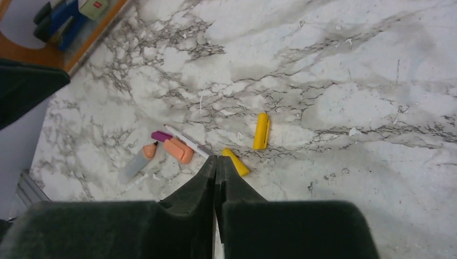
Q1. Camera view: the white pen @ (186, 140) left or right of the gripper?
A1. left

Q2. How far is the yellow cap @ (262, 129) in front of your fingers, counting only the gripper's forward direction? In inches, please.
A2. 3.3 inches

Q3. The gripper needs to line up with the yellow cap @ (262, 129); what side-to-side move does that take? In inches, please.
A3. right 1.7 inches

